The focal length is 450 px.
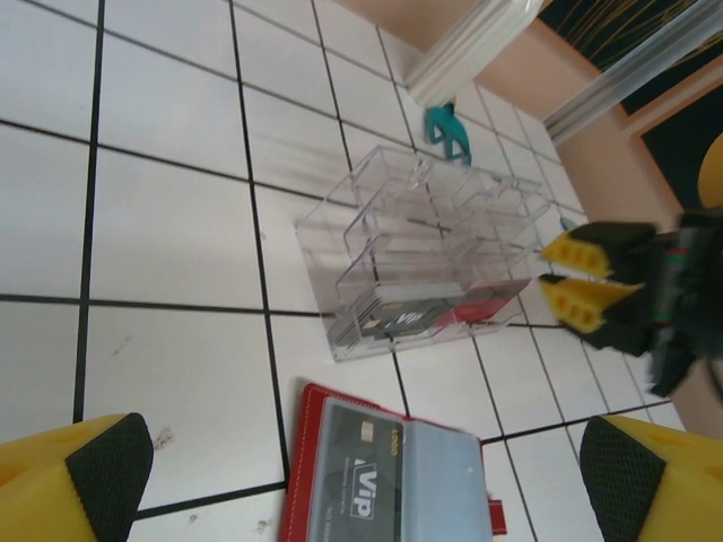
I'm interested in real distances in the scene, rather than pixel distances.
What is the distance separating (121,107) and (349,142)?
0.194m

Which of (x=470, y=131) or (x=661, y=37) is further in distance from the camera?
(x=661, y=37)

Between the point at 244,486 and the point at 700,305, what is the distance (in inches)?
9.89

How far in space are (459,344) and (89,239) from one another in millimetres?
281

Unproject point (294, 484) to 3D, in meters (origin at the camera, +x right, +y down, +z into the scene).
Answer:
(-0.034, 0.111, 0.234)

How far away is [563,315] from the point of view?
296 mm

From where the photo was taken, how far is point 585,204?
78.5cm

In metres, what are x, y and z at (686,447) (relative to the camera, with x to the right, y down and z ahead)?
(0.055, 0.029, 0.074)

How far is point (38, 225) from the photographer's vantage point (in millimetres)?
222

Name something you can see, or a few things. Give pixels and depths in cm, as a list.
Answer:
- card marked ViP (362, 497): 25.2 cm

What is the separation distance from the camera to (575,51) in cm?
69.7

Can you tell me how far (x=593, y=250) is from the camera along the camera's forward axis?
0.268 metres

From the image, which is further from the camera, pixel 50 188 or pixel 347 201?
pixel 347 201

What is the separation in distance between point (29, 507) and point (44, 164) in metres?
0.231

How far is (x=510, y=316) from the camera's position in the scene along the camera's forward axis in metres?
0.447

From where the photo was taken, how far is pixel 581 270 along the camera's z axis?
28.0cm

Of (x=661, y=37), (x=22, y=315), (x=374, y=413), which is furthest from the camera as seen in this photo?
(x=661, y=37)

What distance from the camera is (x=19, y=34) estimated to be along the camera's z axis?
261 millimetres
